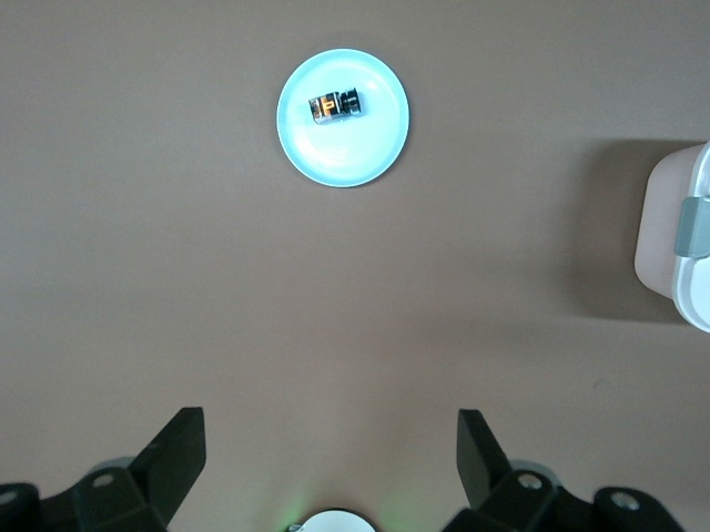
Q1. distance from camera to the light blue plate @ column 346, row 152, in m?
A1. 0.618 m

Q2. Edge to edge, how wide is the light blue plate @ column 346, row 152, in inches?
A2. 7.3 in

